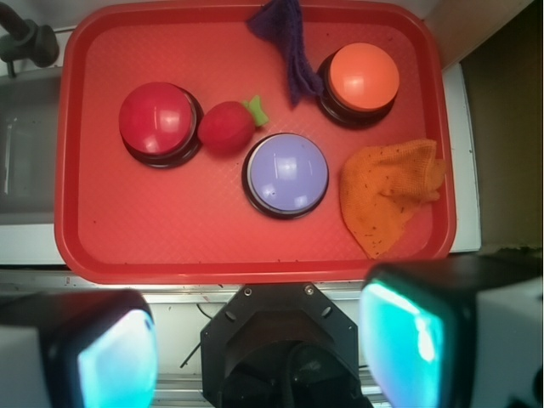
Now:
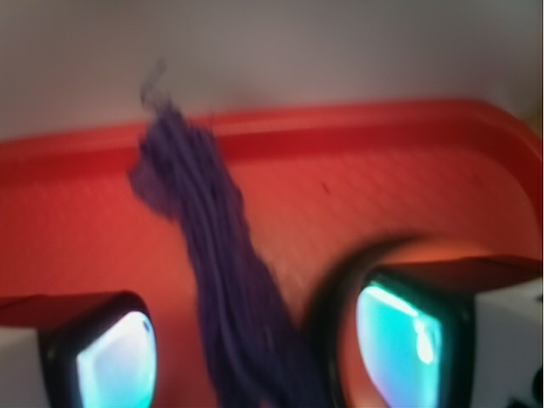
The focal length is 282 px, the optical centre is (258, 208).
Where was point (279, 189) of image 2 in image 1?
[308, 34]
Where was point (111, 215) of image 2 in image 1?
[235, 38]
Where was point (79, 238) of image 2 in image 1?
[222, 47]
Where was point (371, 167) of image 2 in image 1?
[349, 29]
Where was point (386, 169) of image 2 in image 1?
[355, 31]
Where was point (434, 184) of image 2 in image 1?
[375, 39]
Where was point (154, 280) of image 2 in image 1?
[256, 64]
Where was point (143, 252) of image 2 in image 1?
[250, 54]
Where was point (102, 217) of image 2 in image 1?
[231, 39]
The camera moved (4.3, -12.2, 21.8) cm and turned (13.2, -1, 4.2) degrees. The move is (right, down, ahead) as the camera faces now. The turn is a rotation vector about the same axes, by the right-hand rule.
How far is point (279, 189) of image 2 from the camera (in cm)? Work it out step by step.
Same point in image 1: (308, 34)
Lens distortion: too large to triangulate
Depth by eye ~ 14.3 cm
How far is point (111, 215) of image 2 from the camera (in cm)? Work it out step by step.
Same point in image 1: (235, 38)
Lens distortion: small
Without the rotation = (235, 38) rotated by (-13.2, 1, -4.2) degrees = (233, 119)
Parallax in x = 233 - 111 = 122 px
Pixels from centre = 233 - 258 = -25 px
Depth = (focal length * move right - pixels from centre * move ahead) / parallax = (282 * 4.3 - (-25) * 21.8) / 122 = (1212.6 - (-545)) / 122 = 1757.6 / 122 = 14.4 cm
